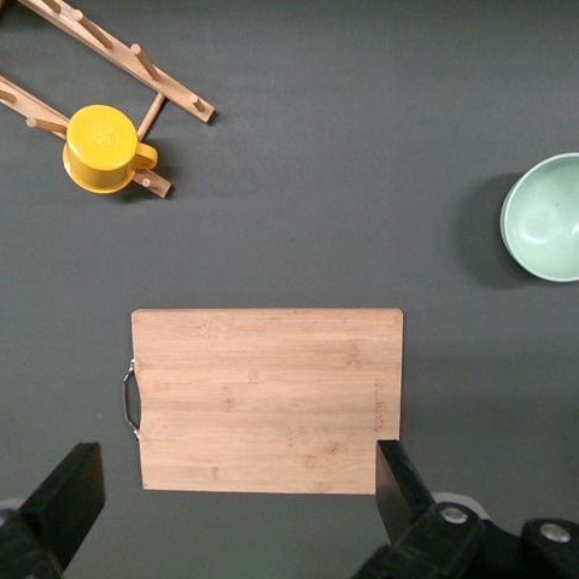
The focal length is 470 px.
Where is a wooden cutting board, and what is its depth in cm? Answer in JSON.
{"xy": [264, 401], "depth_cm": 58.3}
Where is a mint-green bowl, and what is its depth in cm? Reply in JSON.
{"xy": [568, 211], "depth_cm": 53.4}
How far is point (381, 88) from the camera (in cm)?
53.4
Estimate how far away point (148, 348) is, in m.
0.583
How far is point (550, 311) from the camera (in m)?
0.561
